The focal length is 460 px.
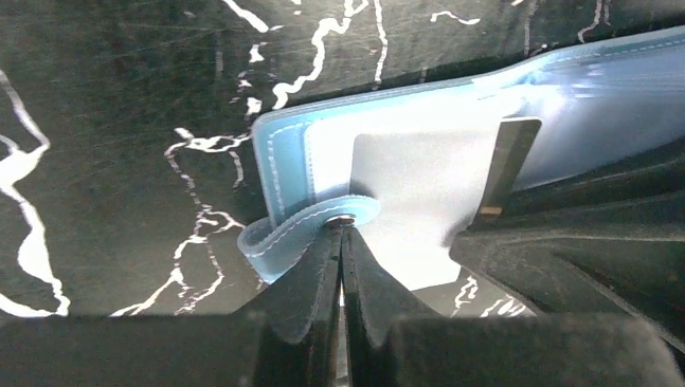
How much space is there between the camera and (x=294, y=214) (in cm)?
13.9

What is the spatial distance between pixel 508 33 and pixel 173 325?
112mm

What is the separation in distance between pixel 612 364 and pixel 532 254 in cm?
12.2

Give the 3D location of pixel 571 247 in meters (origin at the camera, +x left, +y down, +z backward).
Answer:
(-0.069, 0.016, -0.138)

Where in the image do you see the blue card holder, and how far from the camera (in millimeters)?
[626,100], 133 millimeters

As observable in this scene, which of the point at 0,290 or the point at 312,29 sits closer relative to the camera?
the point at 312,29

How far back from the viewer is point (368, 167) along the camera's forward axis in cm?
13.2

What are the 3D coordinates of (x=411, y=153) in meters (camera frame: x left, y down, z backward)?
(-0.020, -0.011, -0.131)

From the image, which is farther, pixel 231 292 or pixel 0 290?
pixel 231 292

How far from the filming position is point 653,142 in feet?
0.46

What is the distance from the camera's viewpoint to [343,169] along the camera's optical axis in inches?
5.15

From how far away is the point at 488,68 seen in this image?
124 mm

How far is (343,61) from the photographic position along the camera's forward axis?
0.11 metres

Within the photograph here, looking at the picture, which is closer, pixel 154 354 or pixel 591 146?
pixel 154 354

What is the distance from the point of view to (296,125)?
0.12 m

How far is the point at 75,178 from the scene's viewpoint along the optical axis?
0.11 metres

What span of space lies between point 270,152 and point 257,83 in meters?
0.02

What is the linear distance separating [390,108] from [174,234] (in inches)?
2.82

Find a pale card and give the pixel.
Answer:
[414,185]
